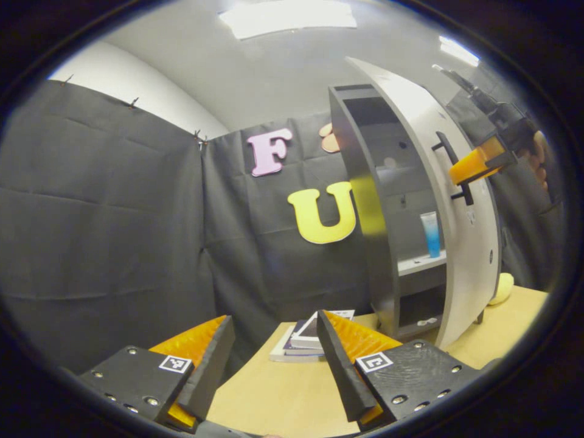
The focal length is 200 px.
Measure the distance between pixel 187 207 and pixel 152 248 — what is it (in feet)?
1.263

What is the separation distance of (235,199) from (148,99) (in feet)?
4.695

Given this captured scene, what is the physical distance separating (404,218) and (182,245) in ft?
3.499

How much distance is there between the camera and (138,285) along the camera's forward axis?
0.560 m

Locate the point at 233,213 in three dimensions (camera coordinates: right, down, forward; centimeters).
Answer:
(-34.2, -3.5, 110.8)

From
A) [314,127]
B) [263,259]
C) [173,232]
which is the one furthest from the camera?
[314,127]

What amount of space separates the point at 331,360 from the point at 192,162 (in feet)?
4.610

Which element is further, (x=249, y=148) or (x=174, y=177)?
(x=249, y=148)

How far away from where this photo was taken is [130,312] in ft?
1.528

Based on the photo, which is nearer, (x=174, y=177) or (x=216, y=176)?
(x=174, y=177)

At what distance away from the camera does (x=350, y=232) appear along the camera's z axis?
98.1 centimetres

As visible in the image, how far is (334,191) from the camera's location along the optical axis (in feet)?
3.435

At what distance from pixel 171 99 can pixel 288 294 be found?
2329 millimetres

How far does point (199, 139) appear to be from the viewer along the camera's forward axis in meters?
1.327

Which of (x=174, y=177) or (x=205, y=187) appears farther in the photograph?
(x=205, y=187)

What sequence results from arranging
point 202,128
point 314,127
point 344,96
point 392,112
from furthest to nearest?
point 202,128, point 314,127, point 392,112, point 344,96

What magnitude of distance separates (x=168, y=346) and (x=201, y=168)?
1.413 m

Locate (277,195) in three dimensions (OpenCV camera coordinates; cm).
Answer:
(-8.5, -15.5, 111.6)

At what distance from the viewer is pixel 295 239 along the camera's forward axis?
1032mm

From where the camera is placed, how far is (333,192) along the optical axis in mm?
1048

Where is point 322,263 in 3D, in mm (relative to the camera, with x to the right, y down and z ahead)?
(164, 264, 983)

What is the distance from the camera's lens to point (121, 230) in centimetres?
56.1

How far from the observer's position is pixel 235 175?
1.193m
